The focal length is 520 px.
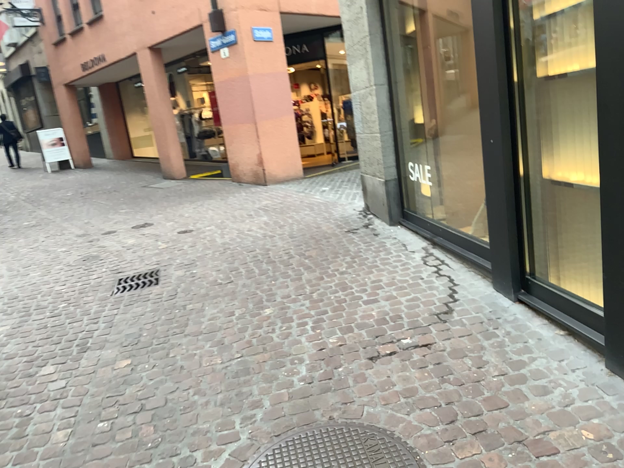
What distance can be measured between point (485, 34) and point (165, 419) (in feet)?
8.34

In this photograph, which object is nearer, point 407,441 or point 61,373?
point 407,441

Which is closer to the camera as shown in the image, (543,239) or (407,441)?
(407,441)

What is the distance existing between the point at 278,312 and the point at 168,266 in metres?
1.84

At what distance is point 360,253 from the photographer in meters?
4.40

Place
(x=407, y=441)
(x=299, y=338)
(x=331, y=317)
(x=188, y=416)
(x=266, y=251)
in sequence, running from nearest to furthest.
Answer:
(x=407, y=441) < (x=188, y=416) < (x=299, y=338) < (x=331, y=317) < (x=266, y=251)

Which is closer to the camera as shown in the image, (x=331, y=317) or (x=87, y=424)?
(x=87, y=424)

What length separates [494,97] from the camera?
9.36 feet

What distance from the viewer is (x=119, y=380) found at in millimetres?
2902

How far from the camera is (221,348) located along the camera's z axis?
3074mm

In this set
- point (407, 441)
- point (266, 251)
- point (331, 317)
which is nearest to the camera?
point (407, 441)

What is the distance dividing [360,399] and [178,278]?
8.35 ft

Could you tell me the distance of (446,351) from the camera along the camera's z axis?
2.66 metres

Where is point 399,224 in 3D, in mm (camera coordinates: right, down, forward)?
(888, -95, 4973)

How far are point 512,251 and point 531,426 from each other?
123 cm

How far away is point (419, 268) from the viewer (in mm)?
3861

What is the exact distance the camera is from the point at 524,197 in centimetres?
302

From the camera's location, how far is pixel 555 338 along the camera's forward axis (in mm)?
2580

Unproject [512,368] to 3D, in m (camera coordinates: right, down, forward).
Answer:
(0.95, 0.62, 2.41)

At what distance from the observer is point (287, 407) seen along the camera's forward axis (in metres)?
2.41

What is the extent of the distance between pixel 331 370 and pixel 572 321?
1223 millimetres

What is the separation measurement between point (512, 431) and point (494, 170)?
4.98 ft

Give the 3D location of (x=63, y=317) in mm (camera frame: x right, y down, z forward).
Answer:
(-1848, 628, 3965)
